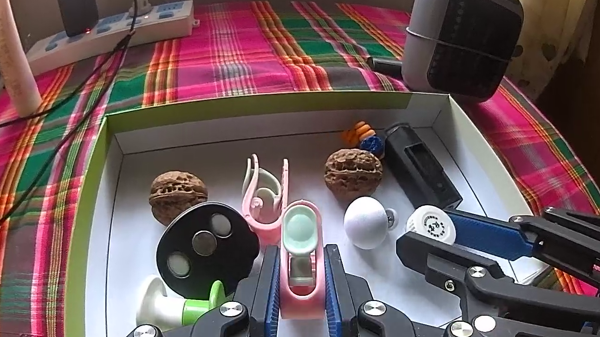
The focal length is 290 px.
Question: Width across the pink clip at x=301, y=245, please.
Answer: About 0.017 m, judging by the image.

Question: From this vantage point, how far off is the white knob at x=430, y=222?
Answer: It's roughly 0.133 m from the lens.

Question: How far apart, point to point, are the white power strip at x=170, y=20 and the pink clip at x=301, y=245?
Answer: The distance is about 0.294 m.

